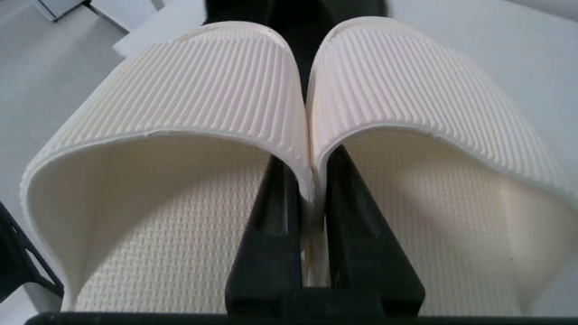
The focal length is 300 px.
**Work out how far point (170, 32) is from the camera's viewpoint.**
0.421 m

